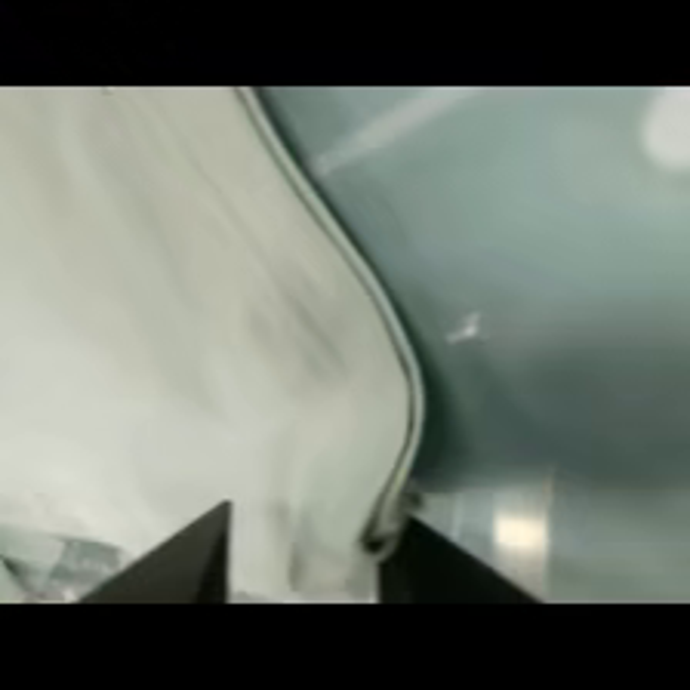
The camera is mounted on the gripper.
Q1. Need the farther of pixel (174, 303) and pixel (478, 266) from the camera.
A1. pixel (174, 303)

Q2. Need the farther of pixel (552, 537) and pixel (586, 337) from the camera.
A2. pixel (552, 537)

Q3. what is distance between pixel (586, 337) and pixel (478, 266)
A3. 0.024m

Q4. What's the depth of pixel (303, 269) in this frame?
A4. 0.145m

